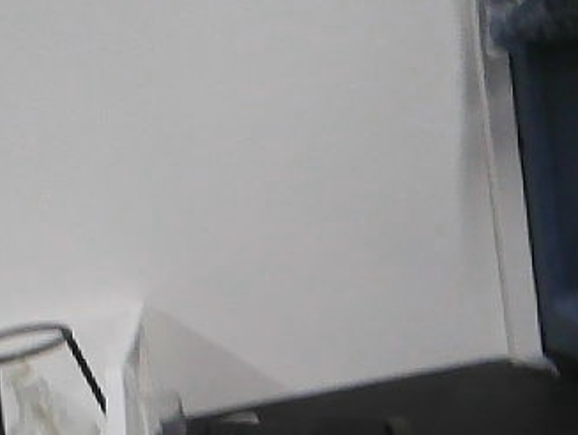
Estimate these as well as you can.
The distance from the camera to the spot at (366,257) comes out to 0.764 m.
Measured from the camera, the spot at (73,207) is 0.733 m away.
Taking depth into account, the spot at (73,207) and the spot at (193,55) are 0.161 m apart.
